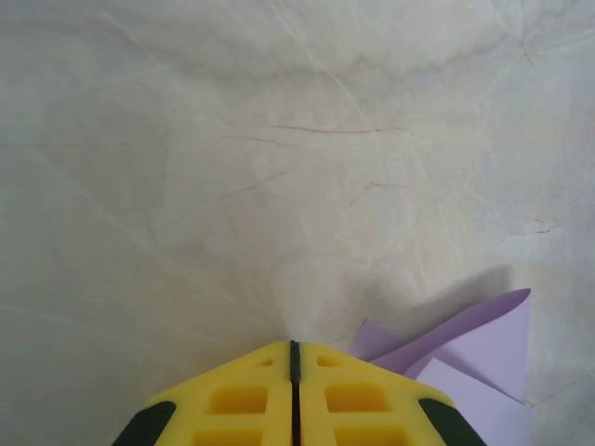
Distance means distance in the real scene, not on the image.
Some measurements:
The direct distance between the spot at pixel (280, 64) and the spot at pixel (19, 231) works out to 6.2 cm.
The depth at the spot at pixel (43, 377) is 7.0 cm.
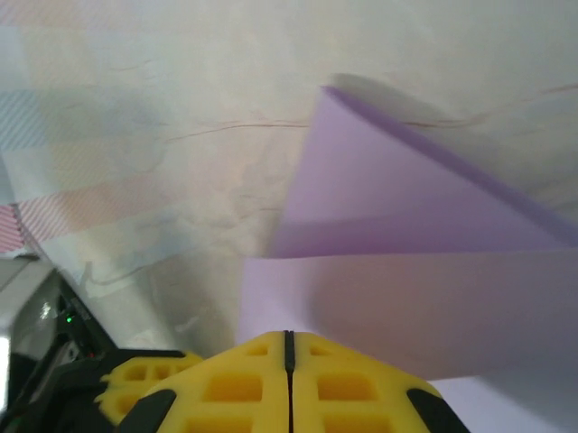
The direct distance between the spot at pixel (512, 21) and the spot at pixel (157, 317) works out to 24.0 cm.
The depth at the spot at pixel (514, 23) is 6.1 cm.
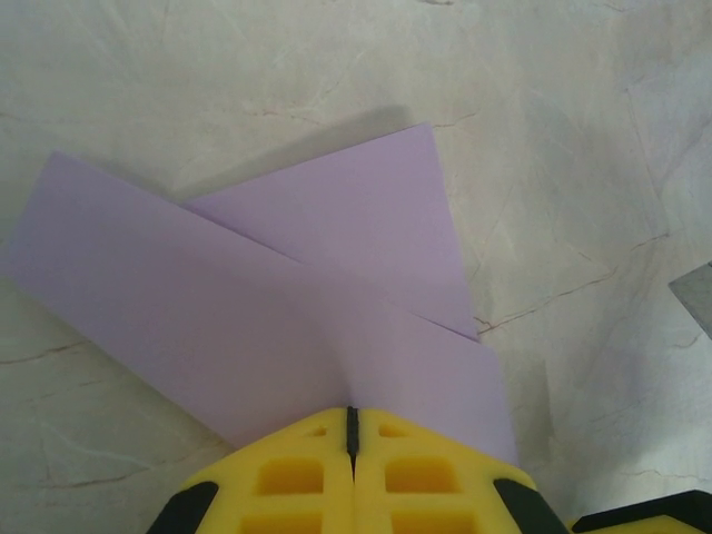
The direct distance between the spot at pixel (355, 185) and the spot at pixel (97, 481) works out to 7.0 cm.
The depth at the spot at pixel (97, 481) is 7.1 cm.
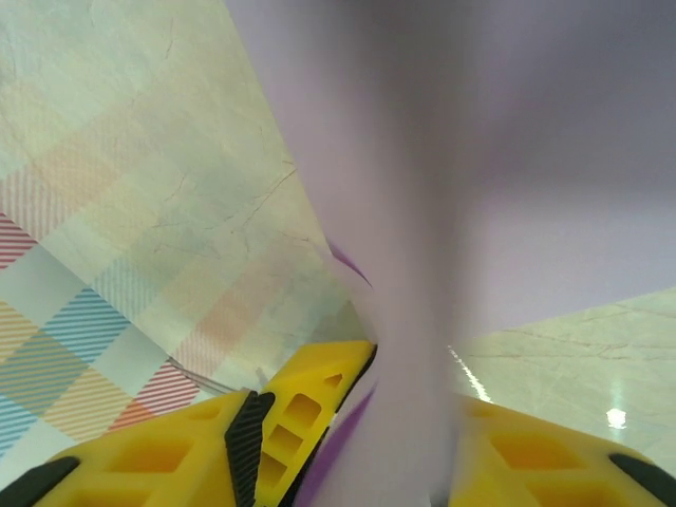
The direct distance between the spot at pixel (239, 410) and the spot at pixel (312, 399) works out to 7.3 cm.
The depth at the spot at pixel (239, 410) is 7.9 cm.
